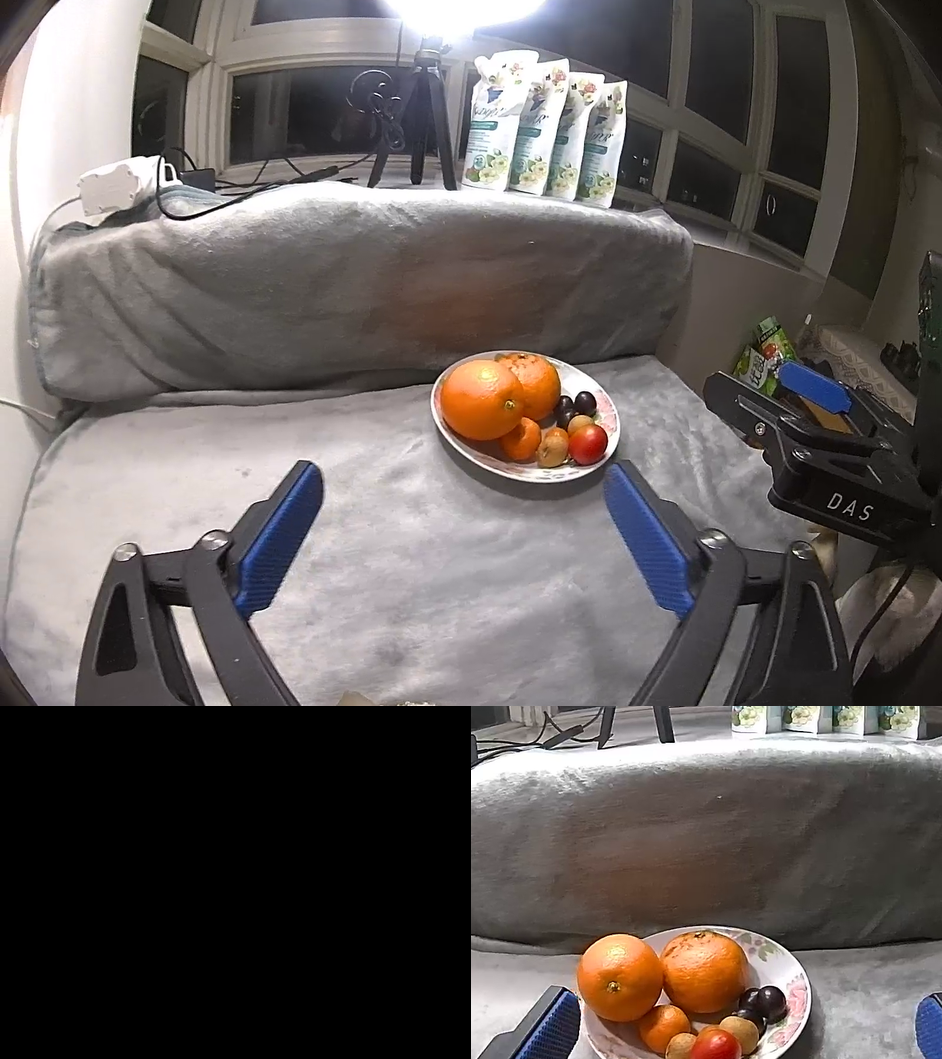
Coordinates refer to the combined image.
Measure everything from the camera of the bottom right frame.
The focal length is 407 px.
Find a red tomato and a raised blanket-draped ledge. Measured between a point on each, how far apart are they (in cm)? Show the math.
Red tomato: pixel (716, 1055), depth ≈ 23.0 cm
Raised blanket-draped ledge: pixel (663, 851), depth ≈ 34.5 cm
Difference in the image plane ≈ 14.1 cm
Depth difference = 34.5 − 23.0 = 11.5 cm
Straight-line distance = √(difference in the image plane² + depth difference²) = √(14.1² + 11.5²) = 18.2 cm
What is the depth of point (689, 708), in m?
1.015
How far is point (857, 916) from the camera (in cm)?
37.6
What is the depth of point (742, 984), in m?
0.310
